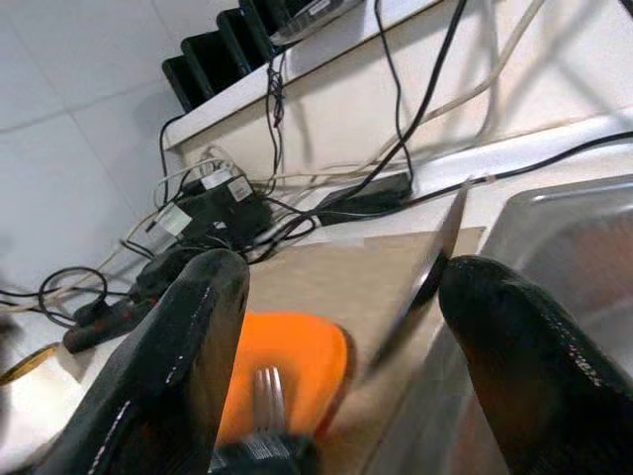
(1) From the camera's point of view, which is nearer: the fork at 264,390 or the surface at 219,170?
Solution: the fork at 264,390
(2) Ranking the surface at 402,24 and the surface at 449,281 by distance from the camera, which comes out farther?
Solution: the surface at 402,24
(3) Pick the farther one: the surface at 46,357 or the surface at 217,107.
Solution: the surface at 217,107
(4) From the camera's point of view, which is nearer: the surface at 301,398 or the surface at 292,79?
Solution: the surface at 301,398
